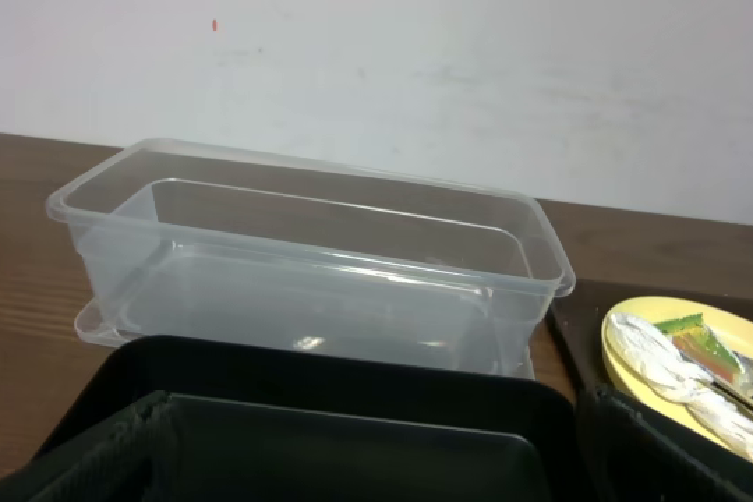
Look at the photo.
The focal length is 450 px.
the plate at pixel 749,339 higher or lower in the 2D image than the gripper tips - Higher
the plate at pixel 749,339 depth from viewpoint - 14.9 inches
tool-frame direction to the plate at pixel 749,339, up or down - Down
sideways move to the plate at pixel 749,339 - Right 12.4 inches
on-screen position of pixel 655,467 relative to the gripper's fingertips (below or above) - Below
